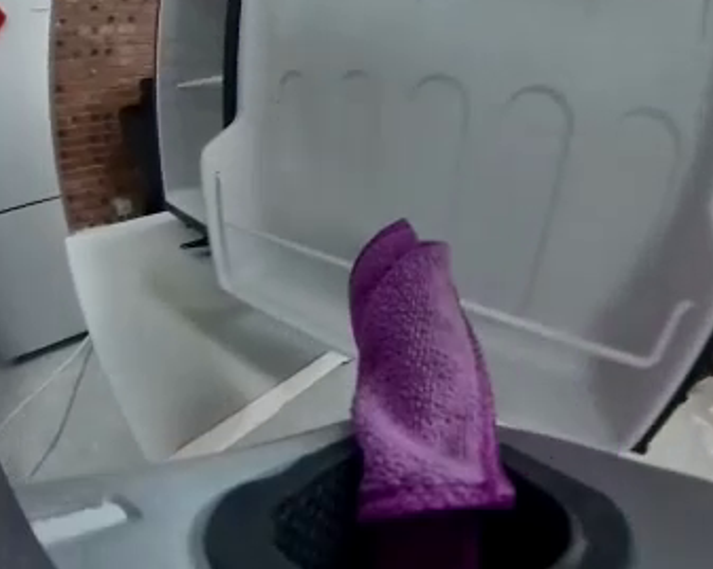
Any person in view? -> no
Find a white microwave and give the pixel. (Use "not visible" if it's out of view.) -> not visible
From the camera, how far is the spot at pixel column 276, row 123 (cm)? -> about 23.5 cm
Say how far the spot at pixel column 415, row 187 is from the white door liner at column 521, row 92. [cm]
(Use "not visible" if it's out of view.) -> about 8.3 cm
